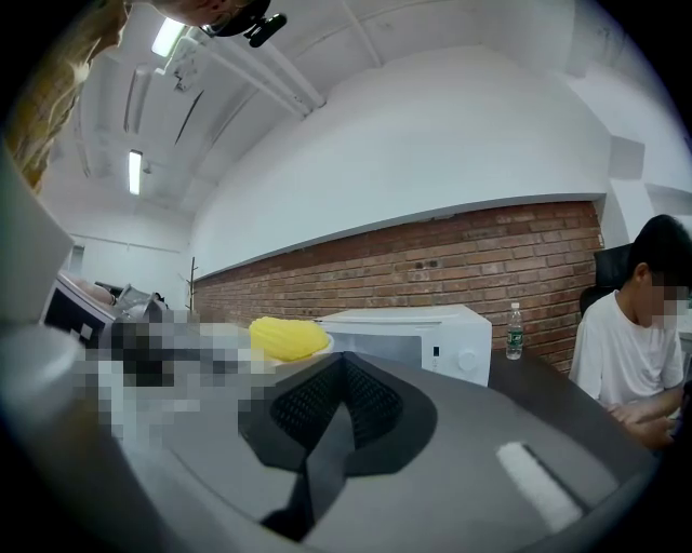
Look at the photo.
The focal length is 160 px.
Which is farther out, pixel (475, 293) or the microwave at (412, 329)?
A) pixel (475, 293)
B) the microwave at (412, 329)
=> A
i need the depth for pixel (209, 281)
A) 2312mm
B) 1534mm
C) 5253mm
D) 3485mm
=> A
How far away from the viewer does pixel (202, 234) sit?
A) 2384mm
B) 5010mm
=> A
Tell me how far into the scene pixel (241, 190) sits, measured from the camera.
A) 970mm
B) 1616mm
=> B
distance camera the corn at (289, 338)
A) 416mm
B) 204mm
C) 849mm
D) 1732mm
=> B
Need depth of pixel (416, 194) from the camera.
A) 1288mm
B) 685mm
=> B
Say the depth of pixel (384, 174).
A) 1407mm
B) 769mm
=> B
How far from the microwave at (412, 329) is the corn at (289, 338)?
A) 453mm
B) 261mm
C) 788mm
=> B
